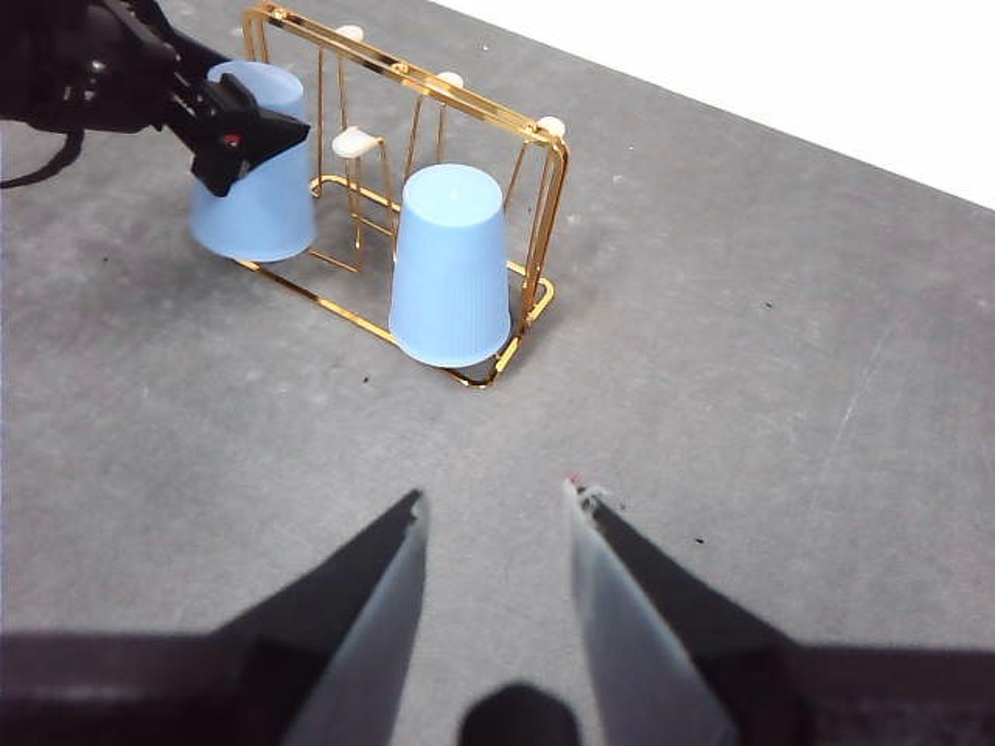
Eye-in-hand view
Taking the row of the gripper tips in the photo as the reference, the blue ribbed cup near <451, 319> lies above it.
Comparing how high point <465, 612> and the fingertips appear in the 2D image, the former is lower.
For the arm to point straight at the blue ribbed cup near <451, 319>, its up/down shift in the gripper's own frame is 5.1 centimeters down.
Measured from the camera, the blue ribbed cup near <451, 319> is 42.2 centimeters away.
